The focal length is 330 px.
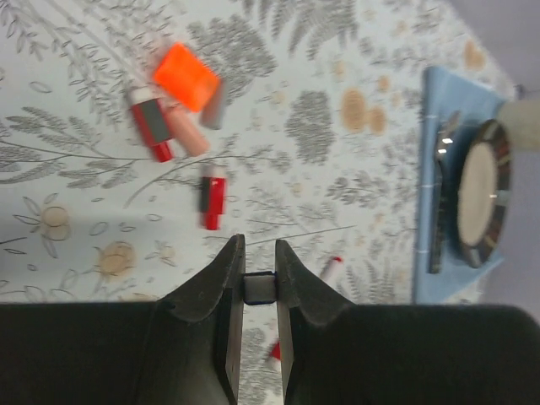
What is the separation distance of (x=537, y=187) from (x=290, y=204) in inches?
24.58

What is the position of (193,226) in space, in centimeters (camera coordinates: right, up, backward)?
(-4.5, -1.3, -21.2)

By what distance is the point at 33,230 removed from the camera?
0.514ft

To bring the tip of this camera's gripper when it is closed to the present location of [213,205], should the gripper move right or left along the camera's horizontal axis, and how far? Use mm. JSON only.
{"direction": "left", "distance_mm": 30}

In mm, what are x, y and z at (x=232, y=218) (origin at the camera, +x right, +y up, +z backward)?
(-22, -9, -231)

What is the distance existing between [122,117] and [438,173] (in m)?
0.378

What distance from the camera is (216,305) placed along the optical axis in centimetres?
7.4

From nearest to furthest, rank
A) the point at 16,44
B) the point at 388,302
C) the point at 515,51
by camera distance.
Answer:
1. the point at 16,44
2. the point at 388,302
3. the point at 515,51

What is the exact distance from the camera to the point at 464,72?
459 millimetres

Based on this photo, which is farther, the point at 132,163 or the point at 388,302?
the point at 388,302

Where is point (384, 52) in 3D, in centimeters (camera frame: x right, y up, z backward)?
(12.1, 15.3, -32.8)

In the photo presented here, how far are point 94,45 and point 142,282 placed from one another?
13.0cm

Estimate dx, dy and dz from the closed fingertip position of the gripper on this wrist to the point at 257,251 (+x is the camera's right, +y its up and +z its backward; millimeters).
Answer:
(-3, -16, -100)

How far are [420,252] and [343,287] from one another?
14.9 centimetres

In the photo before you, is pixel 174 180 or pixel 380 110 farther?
pixel 380 110

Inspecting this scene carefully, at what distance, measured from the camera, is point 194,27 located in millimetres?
198

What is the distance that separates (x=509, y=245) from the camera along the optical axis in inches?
25.63

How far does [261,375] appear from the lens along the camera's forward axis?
0.265 meters

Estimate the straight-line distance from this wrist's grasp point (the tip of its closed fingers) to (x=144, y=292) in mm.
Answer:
90

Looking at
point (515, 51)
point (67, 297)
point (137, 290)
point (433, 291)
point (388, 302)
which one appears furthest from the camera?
point (515, 51)

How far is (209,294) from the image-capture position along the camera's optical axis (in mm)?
84

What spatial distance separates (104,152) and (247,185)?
9.7 cm

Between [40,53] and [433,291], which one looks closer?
[40,53]

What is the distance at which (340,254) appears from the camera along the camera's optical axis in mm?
317

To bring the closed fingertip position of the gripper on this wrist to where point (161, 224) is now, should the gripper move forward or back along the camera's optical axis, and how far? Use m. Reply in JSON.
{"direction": "forward", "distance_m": 0.049}

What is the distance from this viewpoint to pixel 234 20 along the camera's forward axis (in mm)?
215

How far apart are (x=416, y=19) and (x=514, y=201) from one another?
1.591 feet
